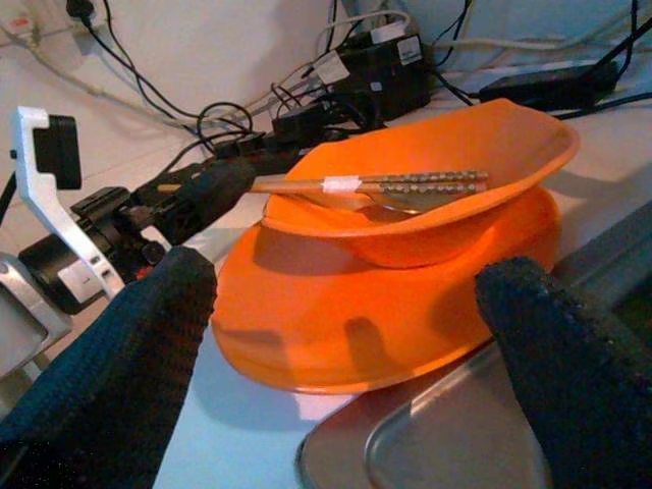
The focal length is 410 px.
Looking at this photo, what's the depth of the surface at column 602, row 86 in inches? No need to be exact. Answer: 16 inches, roughly.
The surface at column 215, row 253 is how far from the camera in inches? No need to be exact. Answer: Its depth is about 15 inches.
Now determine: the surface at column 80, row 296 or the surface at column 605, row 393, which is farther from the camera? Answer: The surface at column 80, row 296, it's more distant.
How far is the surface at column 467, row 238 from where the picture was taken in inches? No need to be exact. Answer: It's roughly 9 inches from the lens.
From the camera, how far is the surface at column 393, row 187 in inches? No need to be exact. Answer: Estimated at 11 inches.
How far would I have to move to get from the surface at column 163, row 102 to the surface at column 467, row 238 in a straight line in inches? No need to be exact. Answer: About 25 inches apart.
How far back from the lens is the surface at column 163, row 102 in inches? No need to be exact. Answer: 27 inches from the camera.
